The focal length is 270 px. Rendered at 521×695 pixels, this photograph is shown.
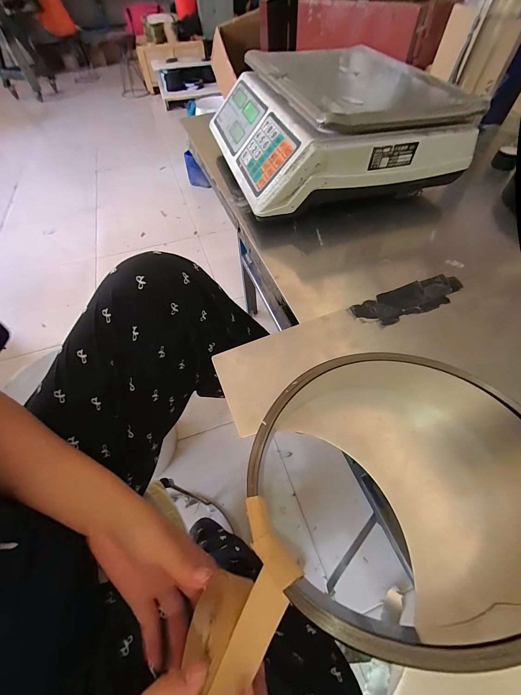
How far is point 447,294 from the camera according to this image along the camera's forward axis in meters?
0.304

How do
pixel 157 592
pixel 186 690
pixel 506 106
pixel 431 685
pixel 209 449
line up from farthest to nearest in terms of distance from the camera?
pixel 209 449 → pixel 506 106 → pixel 157 592 → pixel 186 690 → pixel 431 685

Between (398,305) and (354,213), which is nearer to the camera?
(398,305)

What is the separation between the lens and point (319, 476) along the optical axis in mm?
883

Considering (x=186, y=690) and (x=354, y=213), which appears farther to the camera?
(x=354, y=213)

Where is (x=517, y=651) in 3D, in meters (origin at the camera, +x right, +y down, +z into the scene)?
(0.114, 0.135, 0.121)

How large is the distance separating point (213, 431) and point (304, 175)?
84.7 cm

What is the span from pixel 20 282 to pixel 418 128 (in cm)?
236.2

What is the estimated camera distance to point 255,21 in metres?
1.364

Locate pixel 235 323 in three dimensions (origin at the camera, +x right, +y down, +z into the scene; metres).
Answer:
(-0.039, -0.039, 0.434)

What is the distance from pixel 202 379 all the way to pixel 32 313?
212.8cm

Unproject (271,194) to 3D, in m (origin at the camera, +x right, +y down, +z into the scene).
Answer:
(0.014, -0.197, 0.351)

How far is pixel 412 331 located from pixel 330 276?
0.242 metres

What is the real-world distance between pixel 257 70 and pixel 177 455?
1018 mm

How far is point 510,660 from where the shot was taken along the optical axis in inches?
4.72

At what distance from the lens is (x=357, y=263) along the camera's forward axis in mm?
484

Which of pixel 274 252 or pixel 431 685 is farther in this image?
pixel 274 252

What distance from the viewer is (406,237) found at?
484 millimetres

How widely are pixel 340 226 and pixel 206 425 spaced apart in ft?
2.598

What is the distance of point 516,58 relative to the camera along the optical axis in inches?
19.62

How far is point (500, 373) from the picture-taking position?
253mm

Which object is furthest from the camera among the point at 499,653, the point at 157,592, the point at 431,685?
the point at 157,592

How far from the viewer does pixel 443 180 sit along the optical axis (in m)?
0.399
